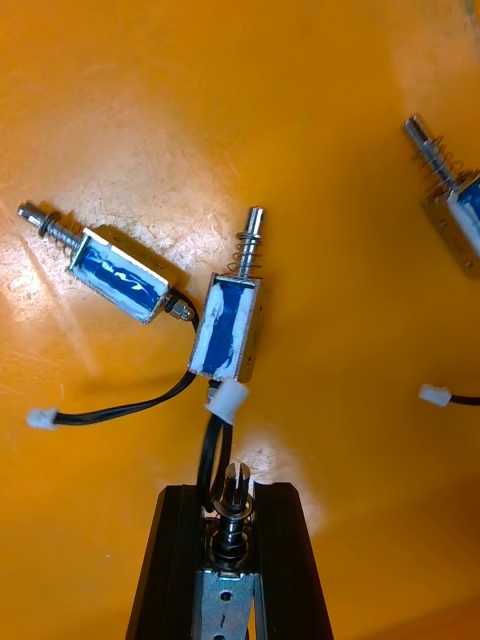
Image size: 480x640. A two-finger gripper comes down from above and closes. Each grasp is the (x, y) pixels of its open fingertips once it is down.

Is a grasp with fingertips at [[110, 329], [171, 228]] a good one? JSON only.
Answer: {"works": true}

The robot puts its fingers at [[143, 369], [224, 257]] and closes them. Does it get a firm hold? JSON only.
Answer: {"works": false, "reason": "slips"}

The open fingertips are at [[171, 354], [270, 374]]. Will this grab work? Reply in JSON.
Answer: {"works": true}

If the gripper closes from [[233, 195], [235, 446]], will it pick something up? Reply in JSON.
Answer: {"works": true}

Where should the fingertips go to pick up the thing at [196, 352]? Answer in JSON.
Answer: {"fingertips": [[205, 193], [239, 446]]}

